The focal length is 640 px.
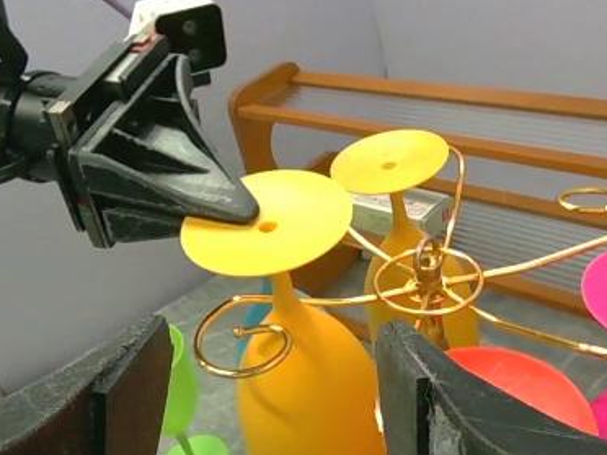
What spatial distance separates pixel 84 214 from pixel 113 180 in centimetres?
3.2

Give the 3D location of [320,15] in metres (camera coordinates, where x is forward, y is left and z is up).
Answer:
(0.939, -0.024, 0.306)

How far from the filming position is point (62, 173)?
293 mm

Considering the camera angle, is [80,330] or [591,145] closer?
[591,145]

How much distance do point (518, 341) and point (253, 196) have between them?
0.52m

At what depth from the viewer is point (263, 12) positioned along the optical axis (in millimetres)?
883

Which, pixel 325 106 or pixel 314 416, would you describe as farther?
pixel 325 106

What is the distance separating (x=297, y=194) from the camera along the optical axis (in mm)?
292

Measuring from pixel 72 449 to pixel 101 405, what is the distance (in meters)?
0.01

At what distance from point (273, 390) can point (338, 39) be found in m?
0.76

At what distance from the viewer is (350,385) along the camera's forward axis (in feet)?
1.04

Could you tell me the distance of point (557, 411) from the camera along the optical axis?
23.2 cm

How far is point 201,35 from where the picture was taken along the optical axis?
0.37 metres

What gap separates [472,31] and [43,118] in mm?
692

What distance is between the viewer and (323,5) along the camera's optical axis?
93.8cm

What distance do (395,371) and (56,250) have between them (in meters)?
0.77

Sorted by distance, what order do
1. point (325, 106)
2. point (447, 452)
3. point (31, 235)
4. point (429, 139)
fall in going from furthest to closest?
point (31, 235)
point (325, 106)
point (429, 139)
point (447, 452)

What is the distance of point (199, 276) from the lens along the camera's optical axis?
3.152 ft

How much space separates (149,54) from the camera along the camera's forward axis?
13.02 inches

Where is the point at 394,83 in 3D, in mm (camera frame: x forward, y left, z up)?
(646, -90, 143)

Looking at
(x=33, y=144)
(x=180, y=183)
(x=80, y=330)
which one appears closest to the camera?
(x=180, y=183)

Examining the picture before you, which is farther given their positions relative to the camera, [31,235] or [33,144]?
[31,235]

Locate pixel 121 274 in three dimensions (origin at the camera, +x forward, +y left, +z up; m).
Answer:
(0.883, 0.252, -0.066)
